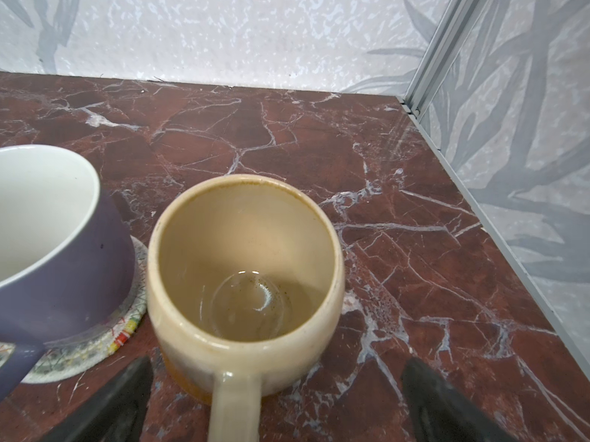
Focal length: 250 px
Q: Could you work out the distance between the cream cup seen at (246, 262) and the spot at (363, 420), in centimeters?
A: Approx. 12 cm.
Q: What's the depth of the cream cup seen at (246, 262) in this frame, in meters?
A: Approx. 0.18 m.
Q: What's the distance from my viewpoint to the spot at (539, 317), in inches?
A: Approx. 9 in.
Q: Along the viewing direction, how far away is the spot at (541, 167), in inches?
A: Approx. 12 in.
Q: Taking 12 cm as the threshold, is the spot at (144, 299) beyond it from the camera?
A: Yes.
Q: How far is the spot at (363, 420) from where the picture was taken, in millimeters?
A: Approx. 165 mm.
